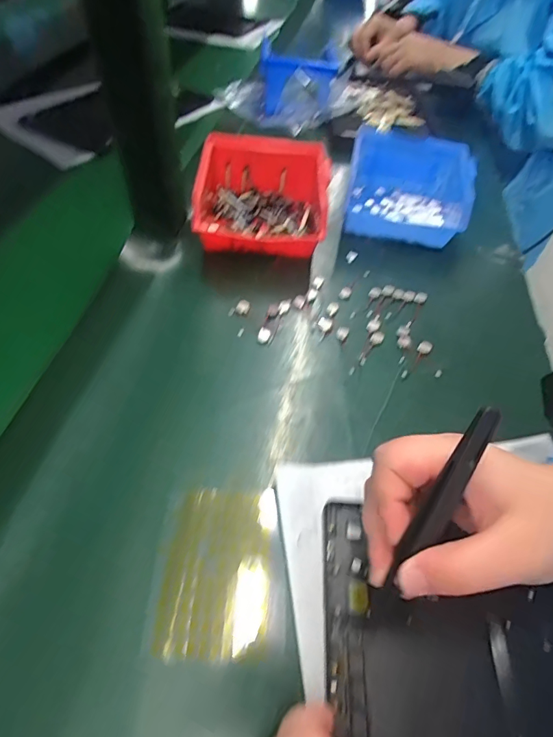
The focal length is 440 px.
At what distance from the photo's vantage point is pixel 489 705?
0.710 ft

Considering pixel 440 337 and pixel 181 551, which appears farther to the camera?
pixel 440 337

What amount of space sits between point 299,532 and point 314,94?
1.943 ft

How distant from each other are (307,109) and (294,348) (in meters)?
0.422

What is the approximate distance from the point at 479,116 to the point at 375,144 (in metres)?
0.292

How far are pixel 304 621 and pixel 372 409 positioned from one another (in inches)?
5.95

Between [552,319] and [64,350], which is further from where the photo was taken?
[552,319]

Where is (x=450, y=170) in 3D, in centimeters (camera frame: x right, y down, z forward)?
(19.5, -22.2, 49.2)

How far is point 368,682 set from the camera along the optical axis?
219mm

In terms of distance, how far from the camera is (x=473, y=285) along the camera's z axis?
0.438 m

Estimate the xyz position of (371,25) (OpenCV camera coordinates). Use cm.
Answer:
(17.9, -64.7, 82.8)

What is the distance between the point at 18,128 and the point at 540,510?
0.698m

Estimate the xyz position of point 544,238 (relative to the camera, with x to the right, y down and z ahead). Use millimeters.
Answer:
(529, -257, 867)

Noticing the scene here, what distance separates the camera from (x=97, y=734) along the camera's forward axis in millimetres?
236

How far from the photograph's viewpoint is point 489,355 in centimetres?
36.9

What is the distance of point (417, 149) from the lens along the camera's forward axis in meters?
0.494

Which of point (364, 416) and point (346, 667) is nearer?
point (346, 667)

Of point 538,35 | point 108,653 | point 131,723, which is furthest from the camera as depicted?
point 538,35

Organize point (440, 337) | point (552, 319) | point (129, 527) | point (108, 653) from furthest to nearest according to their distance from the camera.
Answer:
point (552, 319)
point (440, 337)
point (129, 527)
point (108, 653)

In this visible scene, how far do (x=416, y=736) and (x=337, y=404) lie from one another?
0.632 ft

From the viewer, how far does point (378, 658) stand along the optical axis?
0.226 metres

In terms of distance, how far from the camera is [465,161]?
0.474 meters

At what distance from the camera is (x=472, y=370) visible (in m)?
0.355
